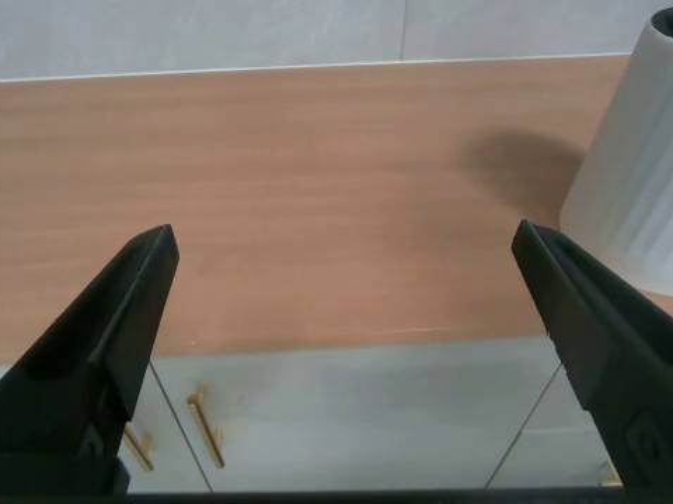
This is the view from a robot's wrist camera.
[request] Please give distance of point [656, 188] from point [129, 45]. (in centimetres) Roughly is fine.
[reply] 78cm
[request] What is the Euclidean distance between point [53, 73] and point [79, 157] in centimetres? Roughly is fine.
[reply] 33cm
[request] How far away does point [107, 65] sit from the point where this was shot in centimetres? Roughly is fine.
[reply] 77cm
